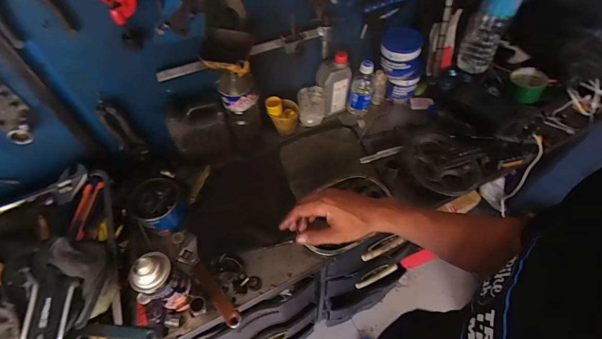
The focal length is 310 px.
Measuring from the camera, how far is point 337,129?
860 millimetres

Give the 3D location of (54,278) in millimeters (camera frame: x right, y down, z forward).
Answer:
(-403, 179, 509)

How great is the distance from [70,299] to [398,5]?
2.856ft

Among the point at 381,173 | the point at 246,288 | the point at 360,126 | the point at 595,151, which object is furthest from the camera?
the point at 595,151

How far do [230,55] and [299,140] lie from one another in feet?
0.937

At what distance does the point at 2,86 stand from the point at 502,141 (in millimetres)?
1022

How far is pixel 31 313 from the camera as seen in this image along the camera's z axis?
0.476 meters

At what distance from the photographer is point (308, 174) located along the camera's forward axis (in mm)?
759

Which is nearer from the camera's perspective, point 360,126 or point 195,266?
point 195,266

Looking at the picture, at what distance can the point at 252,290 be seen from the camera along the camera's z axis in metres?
0.623

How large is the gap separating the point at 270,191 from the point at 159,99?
0.318 m

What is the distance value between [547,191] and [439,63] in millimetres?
701

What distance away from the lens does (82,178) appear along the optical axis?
642 mm

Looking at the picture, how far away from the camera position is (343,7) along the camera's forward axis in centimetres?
67.4

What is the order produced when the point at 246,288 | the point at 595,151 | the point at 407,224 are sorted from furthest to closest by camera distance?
1. the point at 595,151
2. the point at 246,288
3. the point at 407,224

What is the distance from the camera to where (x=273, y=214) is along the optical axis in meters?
0.711

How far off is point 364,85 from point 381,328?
3.469 feet

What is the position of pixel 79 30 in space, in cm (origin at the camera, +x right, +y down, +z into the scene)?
(-36.0, -22.6, 50.5)

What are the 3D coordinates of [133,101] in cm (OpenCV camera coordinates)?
(-35.1, -14.1, 64.9)

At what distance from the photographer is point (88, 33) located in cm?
51.4

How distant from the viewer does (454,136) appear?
2.719 ft

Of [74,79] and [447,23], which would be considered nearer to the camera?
[74,79]

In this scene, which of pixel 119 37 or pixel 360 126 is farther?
pixel 360 126
